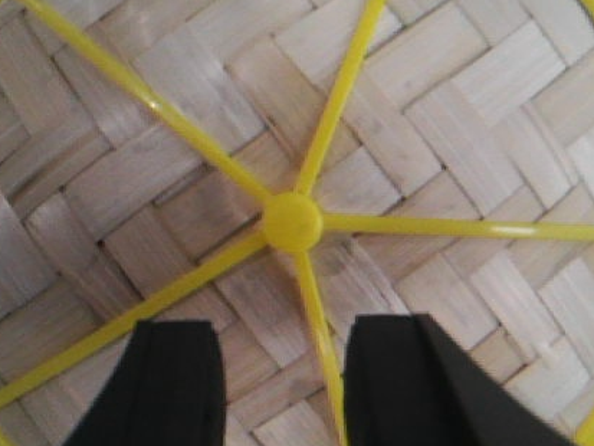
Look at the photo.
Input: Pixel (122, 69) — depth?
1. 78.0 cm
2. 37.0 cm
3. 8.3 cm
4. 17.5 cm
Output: 4. 17.5 cm
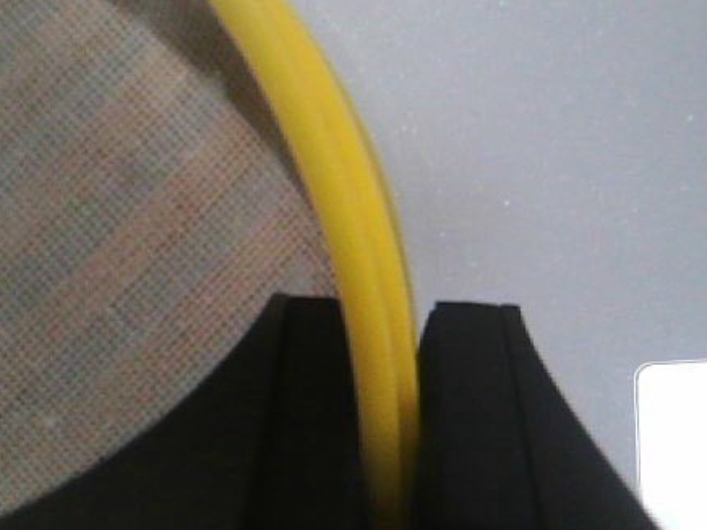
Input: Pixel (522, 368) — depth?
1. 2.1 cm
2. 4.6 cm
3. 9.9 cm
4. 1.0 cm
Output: 3. 9.9 cm
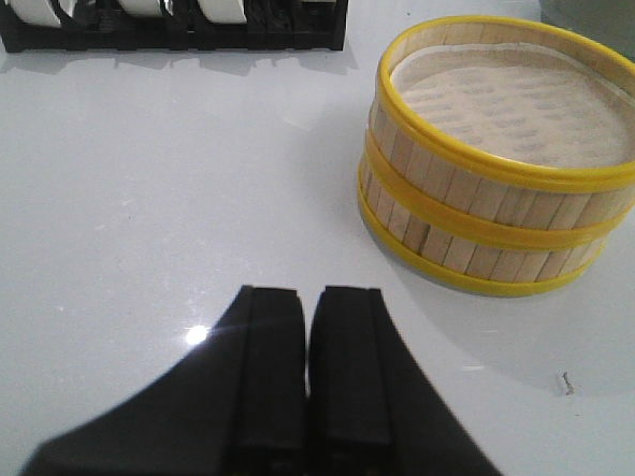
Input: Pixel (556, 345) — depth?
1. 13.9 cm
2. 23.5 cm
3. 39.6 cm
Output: 3. 39.6 cm
